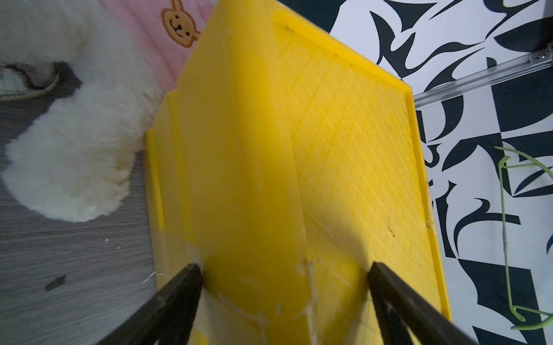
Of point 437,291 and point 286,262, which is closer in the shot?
point 286,262

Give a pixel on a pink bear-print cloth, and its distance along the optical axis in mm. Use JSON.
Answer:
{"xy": [156, 45], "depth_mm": 169}

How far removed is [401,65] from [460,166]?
34.7 centimetres

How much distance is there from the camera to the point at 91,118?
0.480ft

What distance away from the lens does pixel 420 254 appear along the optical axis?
0.15m

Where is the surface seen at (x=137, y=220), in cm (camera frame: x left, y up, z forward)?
(15.7, -5.6, 21.0)

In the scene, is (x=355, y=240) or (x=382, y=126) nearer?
(x=355, y=240)

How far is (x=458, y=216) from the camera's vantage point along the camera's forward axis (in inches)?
23.05

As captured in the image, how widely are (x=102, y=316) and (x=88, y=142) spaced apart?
15.8 centimetres

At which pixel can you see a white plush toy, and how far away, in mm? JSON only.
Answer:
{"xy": [75, 134], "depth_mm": 139}

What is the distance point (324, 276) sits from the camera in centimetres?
7.4

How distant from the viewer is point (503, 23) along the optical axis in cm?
40.0

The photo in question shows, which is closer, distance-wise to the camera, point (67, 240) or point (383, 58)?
point (67, 240)

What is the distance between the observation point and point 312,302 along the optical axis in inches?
2.58

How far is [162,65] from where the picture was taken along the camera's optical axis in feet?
0.57

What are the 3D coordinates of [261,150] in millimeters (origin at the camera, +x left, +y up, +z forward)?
(7, 5, 64)

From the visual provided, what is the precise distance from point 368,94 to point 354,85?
0.02 m

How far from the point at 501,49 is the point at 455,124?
198mm

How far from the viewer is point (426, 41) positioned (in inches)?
17.29
